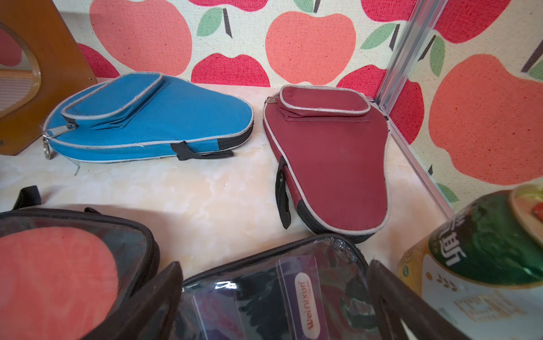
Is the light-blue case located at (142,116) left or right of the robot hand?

left

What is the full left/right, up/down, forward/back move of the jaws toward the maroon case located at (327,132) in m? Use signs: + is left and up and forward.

(-0.074, 0.006, 0.195)

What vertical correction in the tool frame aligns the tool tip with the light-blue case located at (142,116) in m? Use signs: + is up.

0.028

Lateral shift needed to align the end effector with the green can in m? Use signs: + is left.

-0.117

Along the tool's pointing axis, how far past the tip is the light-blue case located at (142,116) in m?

0.192

